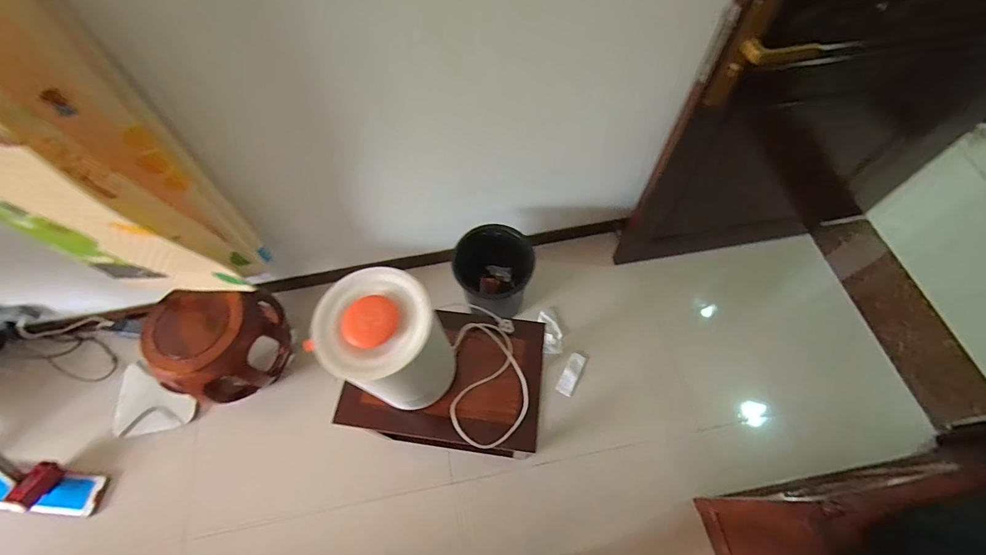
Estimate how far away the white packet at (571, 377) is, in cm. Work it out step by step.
Edge pixels: (581, 352), (562, 395)
True span ≈ 15.3 cm
Span in the image = √((581 − 562)² + (395 − 352)²) = 47 px
Focal length ≈ 420 px
Distance from the camera = focal length × true span / span in the image = 420 × 15.3 / 47 = 136.7 cm
